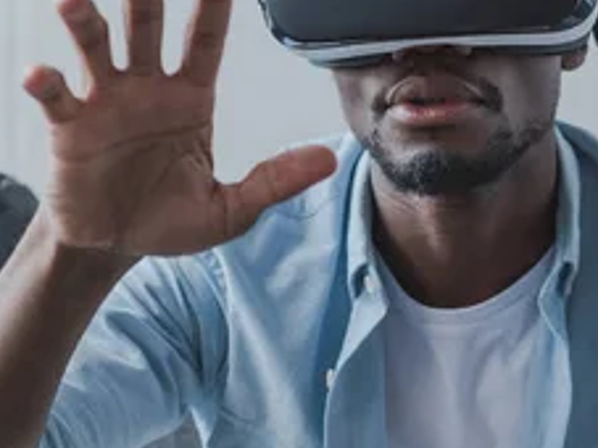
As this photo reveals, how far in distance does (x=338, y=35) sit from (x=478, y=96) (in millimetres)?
119

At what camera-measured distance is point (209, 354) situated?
1823mm

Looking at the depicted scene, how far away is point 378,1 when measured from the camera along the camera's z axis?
1.65 m

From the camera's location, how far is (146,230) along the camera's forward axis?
4.86ft

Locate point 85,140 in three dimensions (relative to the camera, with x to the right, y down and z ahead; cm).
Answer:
(-14, -5, 145)

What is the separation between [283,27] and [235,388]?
1.03 ft

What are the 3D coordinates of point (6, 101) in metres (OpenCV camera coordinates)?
(-0.34, -0.14, 2.62)

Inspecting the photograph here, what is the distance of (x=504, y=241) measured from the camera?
1814 mm

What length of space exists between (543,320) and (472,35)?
0.83ft

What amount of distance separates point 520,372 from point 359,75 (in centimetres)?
28

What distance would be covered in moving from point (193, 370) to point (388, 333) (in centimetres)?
16

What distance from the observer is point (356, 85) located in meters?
1.72

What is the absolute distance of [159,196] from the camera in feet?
4.86

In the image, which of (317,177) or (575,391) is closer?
(317,177)

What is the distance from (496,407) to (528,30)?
0.31 meters

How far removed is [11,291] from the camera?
5.02 ft

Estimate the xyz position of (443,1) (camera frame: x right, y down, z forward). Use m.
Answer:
(0.11, -0.16, 1.64)

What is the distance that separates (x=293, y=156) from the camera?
147 cm

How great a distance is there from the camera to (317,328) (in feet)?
5.91

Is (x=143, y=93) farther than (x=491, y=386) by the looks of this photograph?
No

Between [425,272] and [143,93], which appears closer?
[143,93]
